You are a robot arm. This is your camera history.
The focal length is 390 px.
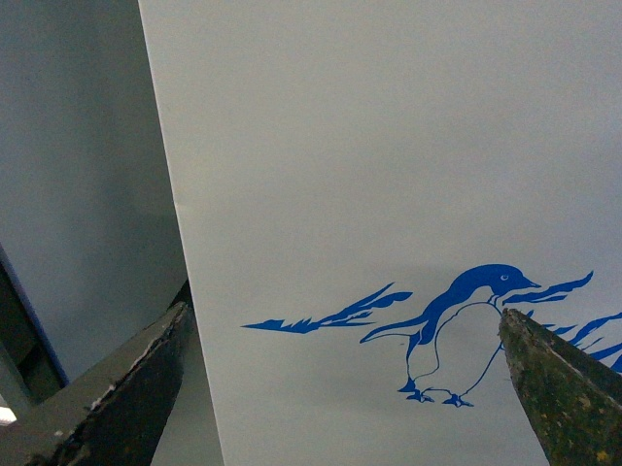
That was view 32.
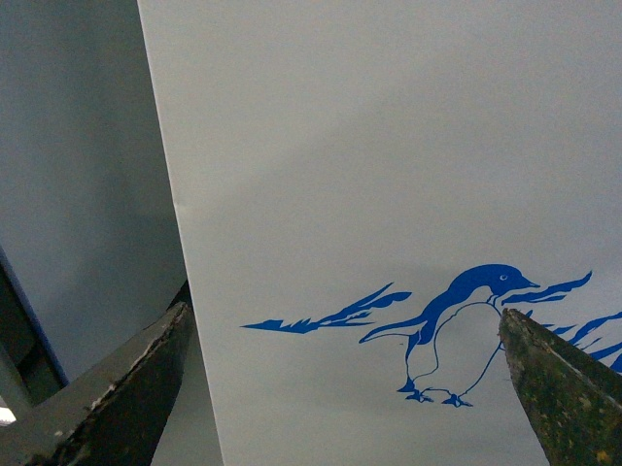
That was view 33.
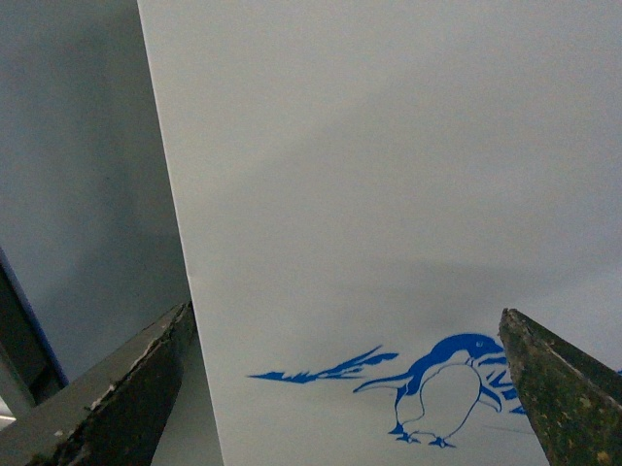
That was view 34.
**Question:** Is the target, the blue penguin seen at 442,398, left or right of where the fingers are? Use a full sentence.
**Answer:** In the photo, the blue penguin seen at 442,398 is found to the right of the gripper.

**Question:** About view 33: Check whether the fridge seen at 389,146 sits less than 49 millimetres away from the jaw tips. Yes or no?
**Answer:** No.

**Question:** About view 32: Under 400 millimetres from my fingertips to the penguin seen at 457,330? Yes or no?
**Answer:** Yes.

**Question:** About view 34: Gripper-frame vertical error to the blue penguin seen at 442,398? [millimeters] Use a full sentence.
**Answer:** The gripper-frame vertical offset from the gripper line to the blue penguin seen at 442,398 comes out to 165 millimetres down.

